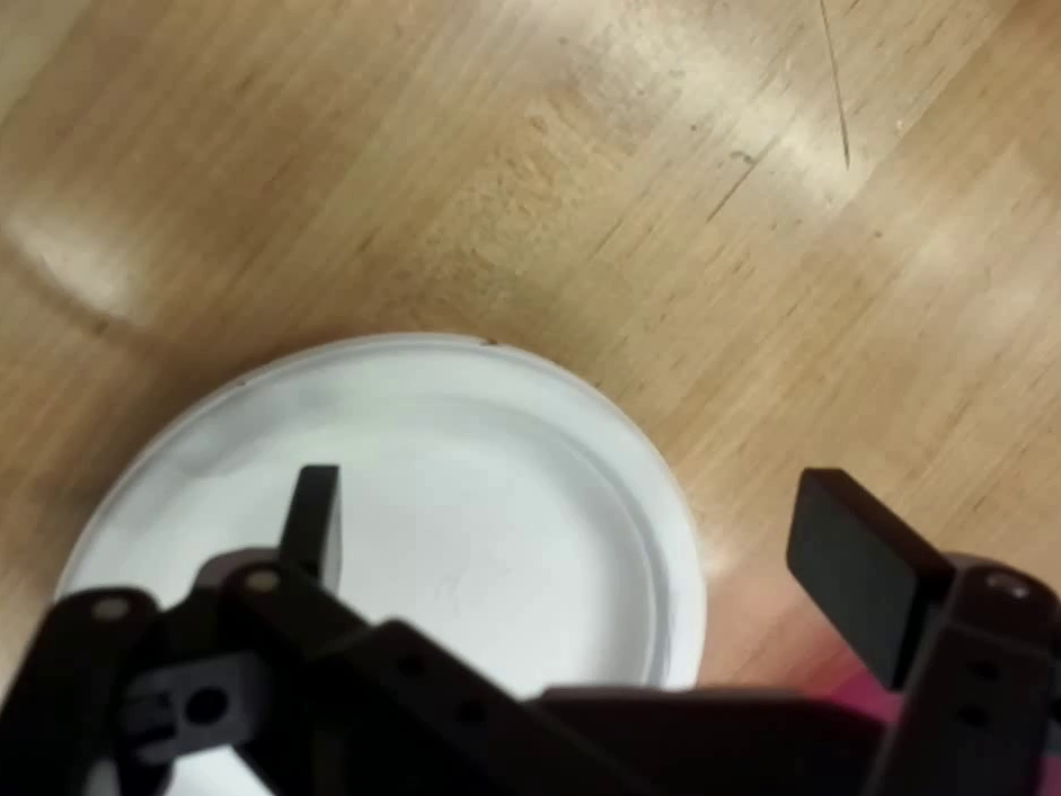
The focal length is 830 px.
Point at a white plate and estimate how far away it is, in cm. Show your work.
Position in the image: (519, 537)
Edges: (153, 440), (698, 561)
Span in pixels = √((698 - 153)² + (561 - 440)²) = 558 px
Physical span ≈ 12.5 cm
Distance from the camera = focal length × physical span / span in pixels = 830 × 12.5 / 558 = 18.6 cm
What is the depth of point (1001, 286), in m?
0.220
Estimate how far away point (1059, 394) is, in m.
0.236
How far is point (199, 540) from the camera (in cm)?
17.9
